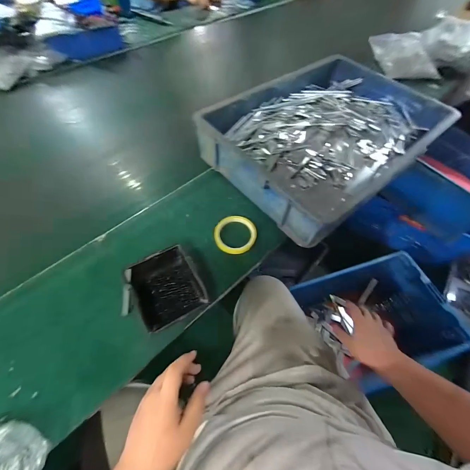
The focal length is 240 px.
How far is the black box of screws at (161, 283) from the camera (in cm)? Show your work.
Opposite edges: (124, 314), (198, 275)
Real size ~ 15.7 cm
Size in the image = sqrt((198 - 124)**2 + (314 - 275)**2) = 84 px
Depth = focal length * real size / size in the image = 240 * 15.7 / 84 = 44.9 cm
